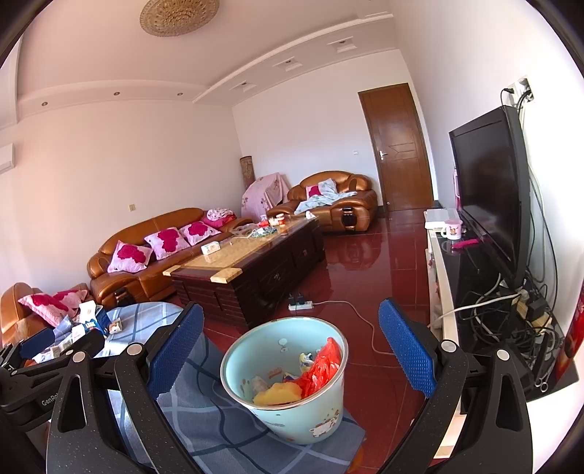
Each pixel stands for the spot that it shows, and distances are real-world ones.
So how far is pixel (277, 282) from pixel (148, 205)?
Around 2.44 metres.

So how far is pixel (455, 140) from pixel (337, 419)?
Around 1.24 metres.

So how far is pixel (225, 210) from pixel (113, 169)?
Around 1.82 metres.

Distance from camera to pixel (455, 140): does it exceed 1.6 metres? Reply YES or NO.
NO

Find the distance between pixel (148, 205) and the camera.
The camera is 2.79 metres from pixel (148, 205).

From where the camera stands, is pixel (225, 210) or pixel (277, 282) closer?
Pixel (277, 282), I think.

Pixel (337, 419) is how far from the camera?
Around 0.32 metres.

